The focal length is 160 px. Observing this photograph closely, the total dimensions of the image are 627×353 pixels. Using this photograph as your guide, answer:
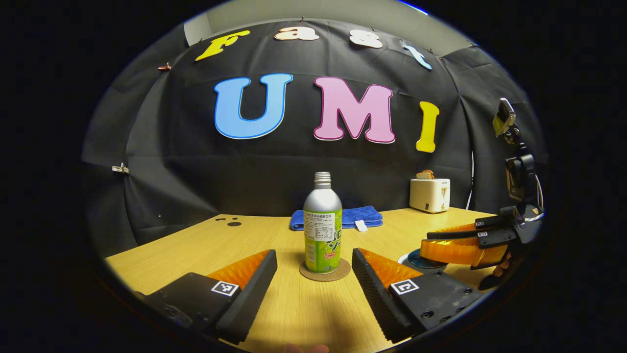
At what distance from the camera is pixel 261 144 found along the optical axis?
1.712 ft

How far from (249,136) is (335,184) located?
1.235ft

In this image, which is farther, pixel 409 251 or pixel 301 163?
pixel 301 163

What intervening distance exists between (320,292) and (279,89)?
2.158 ft

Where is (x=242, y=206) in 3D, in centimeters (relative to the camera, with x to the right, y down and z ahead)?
(-27.7, 12.1, 57.0)

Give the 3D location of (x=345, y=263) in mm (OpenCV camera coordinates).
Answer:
(67, 190, 268)

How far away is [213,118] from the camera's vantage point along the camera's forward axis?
1.535 feet

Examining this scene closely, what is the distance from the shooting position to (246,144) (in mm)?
513

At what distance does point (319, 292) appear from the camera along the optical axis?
18.1 cm

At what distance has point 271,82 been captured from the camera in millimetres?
472

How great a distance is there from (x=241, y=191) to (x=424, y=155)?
880mm

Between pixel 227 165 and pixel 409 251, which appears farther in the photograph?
pixel 227 165

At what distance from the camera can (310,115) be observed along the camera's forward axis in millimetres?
522

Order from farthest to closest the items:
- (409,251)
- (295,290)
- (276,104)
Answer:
(276,104), (409,251), (295,290)

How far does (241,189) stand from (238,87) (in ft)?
1.50

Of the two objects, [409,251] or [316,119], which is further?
[316,119]

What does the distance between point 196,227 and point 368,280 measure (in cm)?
56.8

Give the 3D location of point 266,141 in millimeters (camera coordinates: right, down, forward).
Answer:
(-162, -151, 521)

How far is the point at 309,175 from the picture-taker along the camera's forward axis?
0.58 metres

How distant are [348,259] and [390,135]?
0.57 meters

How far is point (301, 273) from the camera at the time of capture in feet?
0.79

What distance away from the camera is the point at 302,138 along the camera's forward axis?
53.9 cm

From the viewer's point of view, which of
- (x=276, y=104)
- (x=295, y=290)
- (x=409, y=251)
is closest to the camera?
(x=295, y=290)
